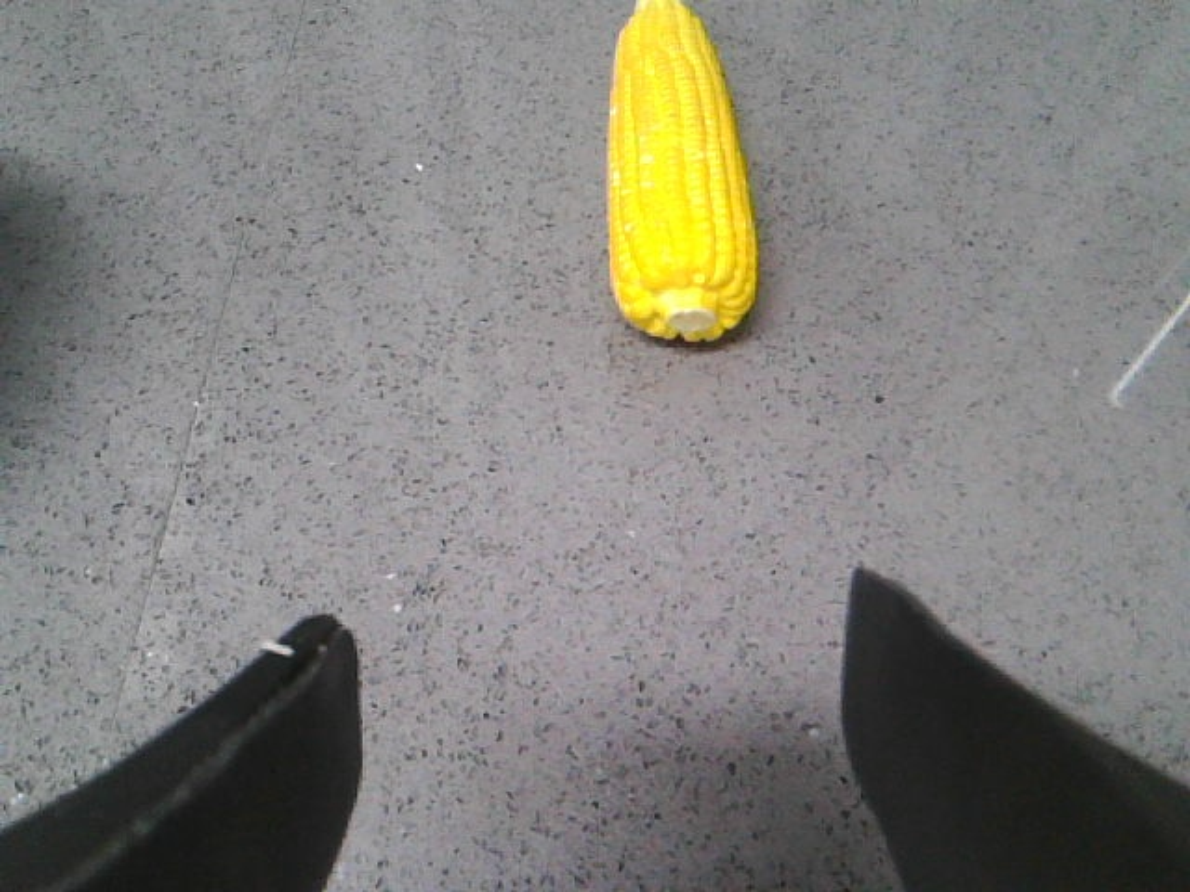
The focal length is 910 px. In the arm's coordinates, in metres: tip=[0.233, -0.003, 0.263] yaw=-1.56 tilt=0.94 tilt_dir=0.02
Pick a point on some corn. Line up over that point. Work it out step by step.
Corn: at (683, 177)
Spot straight below the gripper: (617, 862)
Offset right in the image ≈ 0.028 m
Offset up in the image ≈ 0.209 m
Image right, in the arm's axes = (cos(yaw), sin(yaw)) = (cos(-1.56), sin(-1.56)) = (0.011, -1.000)
Image up, in the arm's axes = (-sin(yaw), cos(yaw)) = (1.000, 0.011)
Move = offset right × image right + offset up × image up = 0.028 × (0.011, -1.000) + 0.209 × (1.000, 0.011) = (0.209, -0.026) m
New position = tip + move = (0.233, -0.003) + (0.209, -0.026) = (0.442, -0.029) m
Length of the move = √(0.209² + (-0.026)²) = 0.211 m
Already lined up (within 0.02 m)? 0.211 ≥ 0.02, so no
